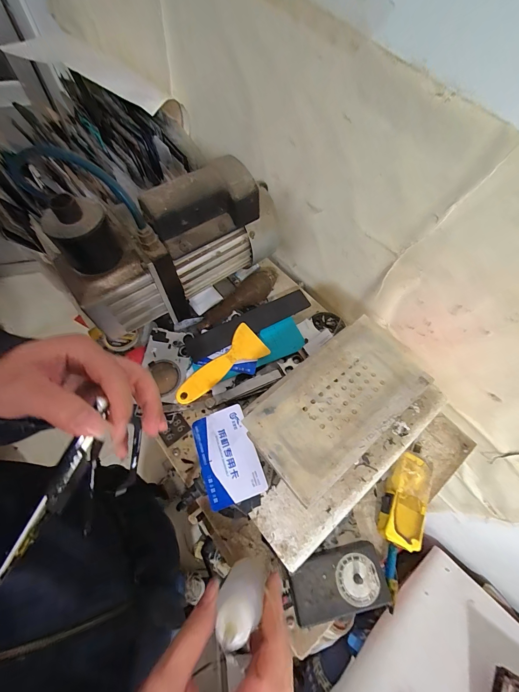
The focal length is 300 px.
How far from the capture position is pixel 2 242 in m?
1.387

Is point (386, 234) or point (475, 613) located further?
point (475, 613)

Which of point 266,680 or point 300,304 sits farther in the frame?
point 300,304

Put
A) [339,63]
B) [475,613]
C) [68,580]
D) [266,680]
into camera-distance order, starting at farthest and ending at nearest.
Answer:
[475,613] → [339,63] → [68,580] → [266,680]

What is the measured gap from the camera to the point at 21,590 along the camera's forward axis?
0.239 m

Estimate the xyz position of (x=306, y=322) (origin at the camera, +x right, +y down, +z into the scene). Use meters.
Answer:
(0.071, -0.034, 0.442)

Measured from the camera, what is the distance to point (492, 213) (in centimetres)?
27.6

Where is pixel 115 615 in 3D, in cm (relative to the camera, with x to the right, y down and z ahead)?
(-14.1, 26.6, 29.3)

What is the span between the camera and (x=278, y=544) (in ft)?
0.840

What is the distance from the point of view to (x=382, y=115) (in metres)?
0.322

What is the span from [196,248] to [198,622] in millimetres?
349

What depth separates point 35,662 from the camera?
0.228m

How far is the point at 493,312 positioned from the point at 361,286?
17.6cm

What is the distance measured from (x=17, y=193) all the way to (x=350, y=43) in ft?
2.514

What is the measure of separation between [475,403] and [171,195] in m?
0.474

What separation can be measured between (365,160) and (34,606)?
1.788 feet

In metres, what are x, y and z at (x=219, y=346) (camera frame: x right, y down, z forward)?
(-0.055, 0.001, 0.407)

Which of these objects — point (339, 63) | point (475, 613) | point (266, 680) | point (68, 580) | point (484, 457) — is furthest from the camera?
point (475, 613)

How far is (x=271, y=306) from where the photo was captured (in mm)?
443

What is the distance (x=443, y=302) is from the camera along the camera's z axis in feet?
1.225

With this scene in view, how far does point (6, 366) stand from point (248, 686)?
0.258 meters

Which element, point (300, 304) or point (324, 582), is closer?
point (324, 582)

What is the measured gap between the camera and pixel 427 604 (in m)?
0.664
